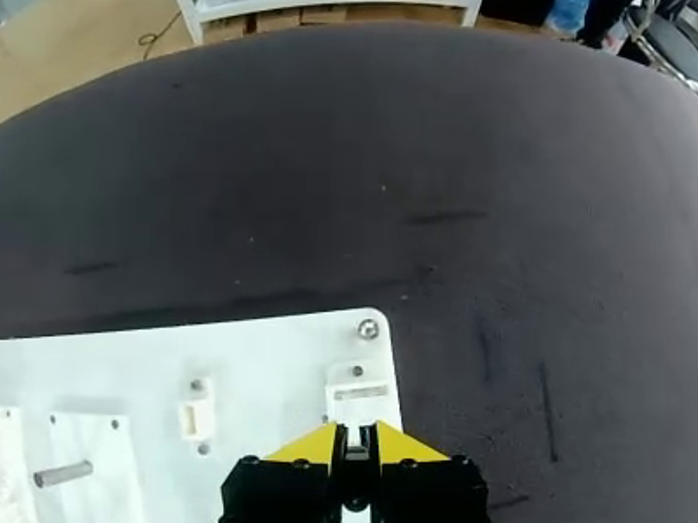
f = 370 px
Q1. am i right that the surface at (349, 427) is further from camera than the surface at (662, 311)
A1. no

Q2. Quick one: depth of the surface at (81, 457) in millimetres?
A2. 142 millimetres

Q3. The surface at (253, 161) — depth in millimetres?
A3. 209 millimetres

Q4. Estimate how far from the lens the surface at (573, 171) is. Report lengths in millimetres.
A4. 212 millimetres

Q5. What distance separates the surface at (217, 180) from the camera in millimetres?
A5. 206 millimetres

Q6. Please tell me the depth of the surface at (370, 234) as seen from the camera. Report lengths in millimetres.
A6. 195 millimetres

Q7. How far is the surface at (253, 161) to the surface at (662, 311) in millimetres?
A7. 284 millimetres

